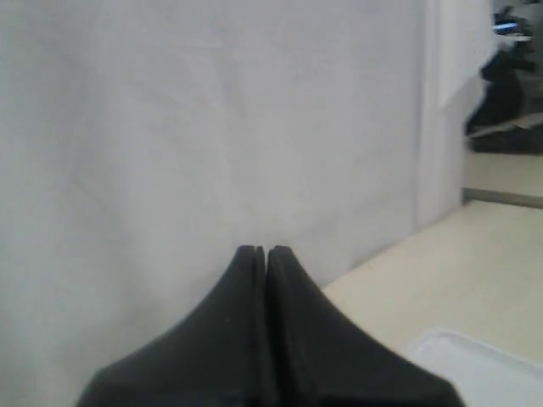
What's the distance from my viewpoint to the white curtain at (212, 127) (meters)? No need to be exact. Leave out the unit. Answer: 0.58
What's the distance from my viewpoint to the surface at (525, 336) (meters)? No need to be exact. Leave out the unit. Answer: 0.55
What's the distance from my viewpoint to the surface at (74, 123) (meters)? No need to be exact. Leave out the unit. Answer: 0.47
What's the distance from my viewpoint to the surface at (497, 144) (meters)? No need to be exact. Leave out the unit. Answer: 1.51
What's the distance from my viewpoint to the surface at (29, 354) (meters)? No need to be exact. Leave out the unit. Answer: 0.46
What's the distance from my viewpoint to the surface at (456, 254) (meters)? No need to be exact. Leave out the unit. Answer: 0.79
